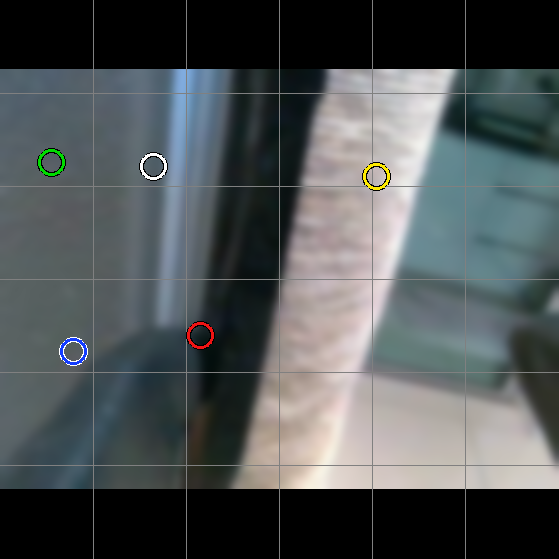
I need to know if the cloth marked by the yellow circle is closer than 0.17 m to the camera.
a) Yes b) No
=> a)
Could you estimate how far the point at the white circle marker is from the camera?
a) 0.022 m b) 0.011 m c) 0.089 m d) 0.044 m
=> c)
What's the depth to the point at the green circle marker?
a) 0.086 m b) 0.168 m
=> a)
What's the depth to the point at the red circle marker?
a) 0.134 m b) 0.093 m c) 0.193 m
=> b)
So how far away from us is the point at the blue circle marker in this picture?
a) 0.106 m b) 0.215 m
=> a)
